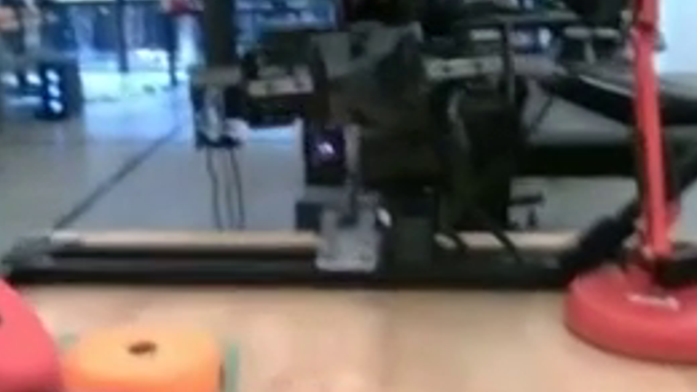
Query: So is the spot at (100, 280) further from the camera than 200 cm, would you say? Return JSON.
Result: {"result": false}
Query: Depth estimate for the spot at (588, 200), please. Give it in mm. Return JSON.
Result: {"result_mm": 1126}
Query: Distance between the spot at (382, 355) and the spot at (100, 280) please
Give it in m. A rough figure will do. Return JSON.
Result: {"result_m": 0.29}
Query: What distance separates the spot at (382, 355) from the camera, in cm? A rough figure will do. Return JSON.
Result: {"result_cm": 62}
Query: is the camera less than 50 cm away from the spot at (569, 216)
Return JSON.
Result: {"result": false}
